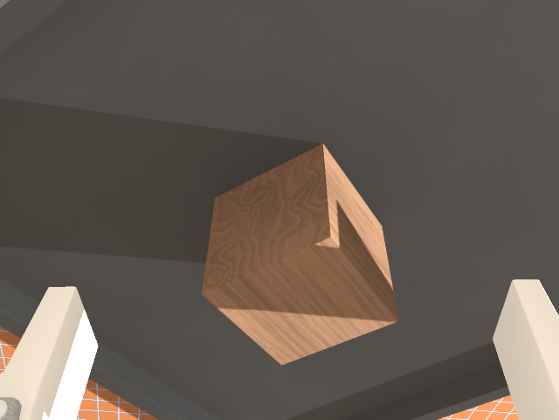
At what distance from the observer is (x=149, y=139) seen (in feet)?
0.517

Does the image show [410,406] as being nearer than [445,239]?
No

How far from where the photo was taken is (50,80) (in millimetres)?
146

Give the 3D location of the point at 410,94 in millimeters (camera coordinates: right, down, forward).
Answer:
(33, -29, 147)

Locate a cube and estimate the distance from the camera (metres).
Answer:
(299, 259), 0.136 metres

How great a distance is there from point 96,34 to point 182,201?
0.173 ft

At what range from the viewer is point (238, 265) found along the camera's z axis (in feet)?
0.470

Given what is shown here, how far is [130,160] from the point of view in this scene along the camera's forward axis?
162 millimetres

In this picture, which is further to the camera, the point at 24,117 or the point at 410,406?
the point at 410,406

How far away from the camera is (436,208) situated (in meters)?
0.173

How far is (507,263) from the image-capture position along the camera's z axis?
18.9cm

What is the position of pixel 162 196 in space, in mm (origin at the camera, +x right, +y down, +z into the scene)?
(-33, -4, 171)

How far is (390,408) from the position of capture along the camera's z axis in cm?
24.3

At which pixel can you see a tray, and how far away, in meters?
[407, 116], 0.152 meters

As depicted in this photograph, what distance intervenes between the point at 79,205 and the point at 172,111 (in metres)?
0.044

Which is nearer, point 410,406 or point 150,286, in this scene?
point 150,286

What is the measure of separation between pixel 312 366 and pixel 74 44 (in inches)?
5.71

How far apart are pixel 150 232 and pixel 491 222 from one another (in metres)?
0.104

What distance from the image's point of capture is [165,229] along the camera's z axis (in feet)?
0.588
